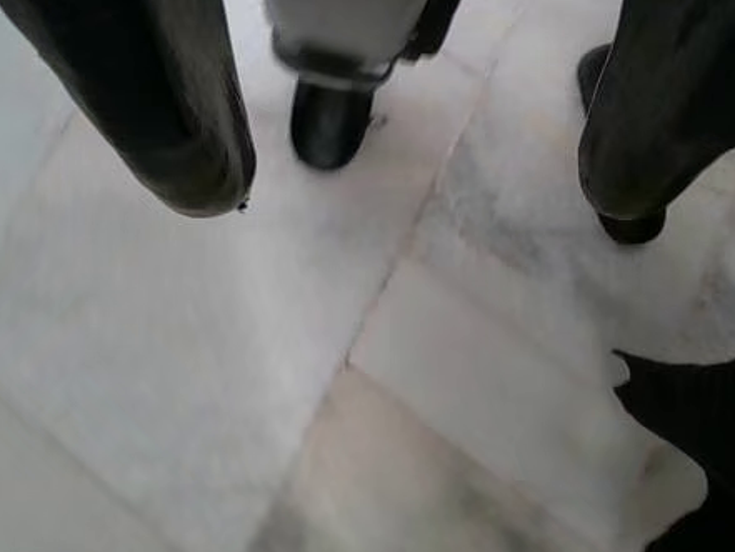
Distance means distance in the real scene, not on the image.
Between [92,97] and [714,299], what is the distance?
0.65m

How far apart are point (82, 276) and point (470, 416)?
0.36 m

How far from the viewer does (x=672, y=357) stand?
0.61 m

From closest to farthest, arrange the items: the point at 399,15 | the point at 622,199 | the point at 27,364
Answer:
the point at 622,199
the point at 399,15
the point at 27,364

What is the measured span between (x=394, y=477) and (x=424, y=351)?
4.48 inches

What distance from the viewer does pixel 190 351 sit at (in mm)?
594

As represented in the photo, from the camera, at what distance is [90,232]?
1.954ft

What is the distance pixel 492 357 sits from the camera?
606 mm

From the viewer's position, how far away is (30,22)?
2.66 inches

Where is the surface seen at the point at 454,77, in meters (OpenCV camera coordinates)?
(0.081, -0.184, 0.613)

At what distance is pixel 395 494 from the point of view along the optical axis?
0.60 metres

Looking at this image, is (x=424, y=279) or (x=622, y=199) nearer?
(x=622, y=199)

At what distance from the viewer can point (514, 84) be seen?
0.62m

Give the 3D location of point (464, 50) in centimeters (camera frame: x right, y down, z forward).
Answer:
(9.0, -20.9, 61.4)

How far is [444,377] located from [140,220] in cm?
30.0

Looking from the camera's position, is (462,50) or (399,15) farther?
(462,50)

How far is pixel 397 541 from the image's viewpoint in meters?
0.60

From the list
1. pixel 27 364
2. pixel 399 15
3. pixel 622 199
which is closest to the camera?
pixel 622 199

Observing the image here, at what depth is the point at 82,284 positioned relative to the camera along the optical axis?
0.59m

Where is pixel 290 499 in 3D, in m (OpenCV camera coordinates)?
(-0.065, 0.192, 0.594)

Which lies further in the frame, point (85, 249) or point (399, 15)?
point (85, 249)

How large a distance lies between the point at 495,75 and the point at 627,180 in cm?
55.7

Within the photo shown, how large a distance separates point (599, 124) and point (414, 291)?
1.680ft
